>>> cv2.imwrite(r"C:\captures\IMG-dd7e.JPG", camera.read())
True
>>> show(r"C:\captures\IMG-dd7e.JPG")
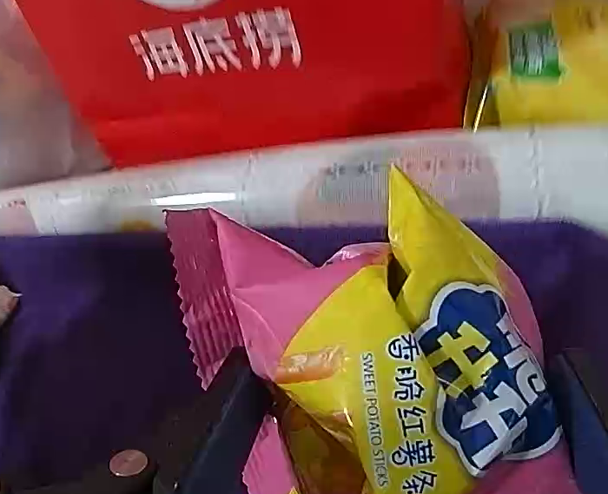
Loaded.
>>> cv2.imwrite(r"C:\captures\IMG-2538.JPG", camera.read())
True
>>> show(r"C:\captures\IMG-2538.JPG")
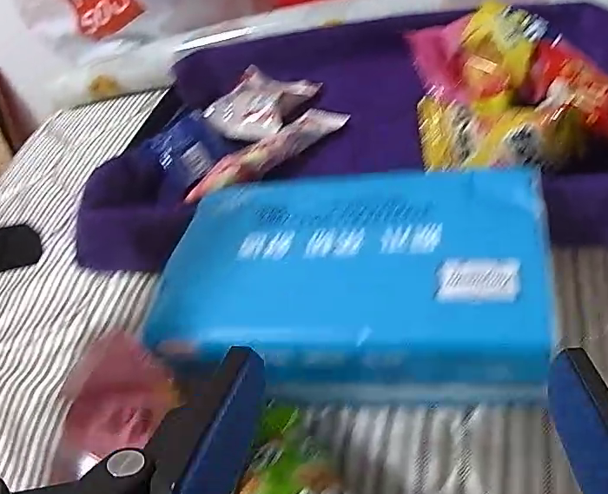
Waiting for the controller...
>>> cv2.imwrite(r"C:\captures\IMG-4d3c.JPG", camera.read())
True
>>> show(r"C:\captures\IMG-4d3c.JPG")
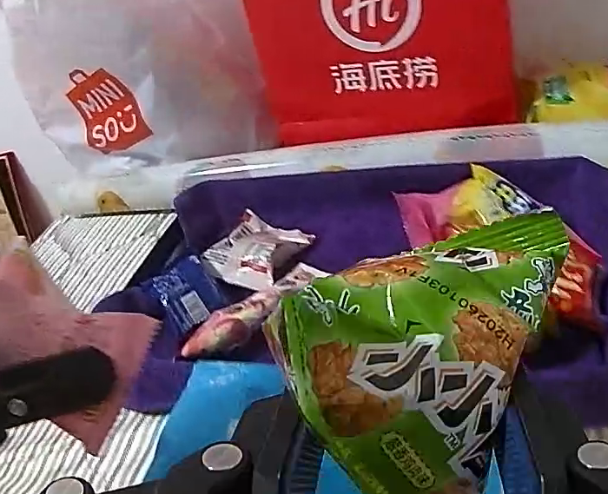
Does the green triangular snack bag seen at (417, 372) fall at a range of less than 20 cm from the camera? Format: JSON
{"answer": true}
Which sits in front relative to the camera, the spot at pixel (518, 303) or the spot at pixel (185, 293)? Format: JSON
{"answer": "spot at pixel (518, 303)"}
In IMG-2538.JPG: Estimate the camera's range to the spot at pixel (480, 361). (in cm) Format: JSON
{"answer_cm": 16.3}
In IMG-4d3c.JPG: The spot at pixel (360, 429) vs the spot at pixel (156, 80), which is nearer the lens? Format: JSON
{"answer": "spot at pixel (360, 429)"}
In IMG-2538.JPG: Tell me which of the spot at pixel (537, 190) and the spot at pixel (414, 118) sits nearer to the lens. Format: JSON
{"answer": "spot at pixel (537, 190)"}
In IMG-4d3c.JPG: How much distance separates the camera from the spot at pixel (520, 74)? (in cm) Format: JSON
{"answer_cm": 50.2}
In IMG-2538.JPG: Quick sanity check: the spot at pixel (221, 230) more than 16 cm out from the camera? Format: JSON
{"answer": true}
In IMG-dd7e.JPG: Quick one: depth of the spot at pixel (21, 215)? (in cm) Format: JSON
{"answer_cm": 28.6}
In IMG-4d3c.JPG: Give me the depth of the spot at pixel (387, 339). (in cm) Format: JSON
{"answer_cm": 9.3}
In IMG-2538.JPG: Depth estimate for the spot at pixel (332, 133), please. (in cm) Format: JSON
{"answer_cm": 34.7}
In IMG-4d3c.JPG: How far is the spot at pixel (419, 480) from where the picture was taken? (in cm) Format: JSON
{"answer_cm": 9.5}
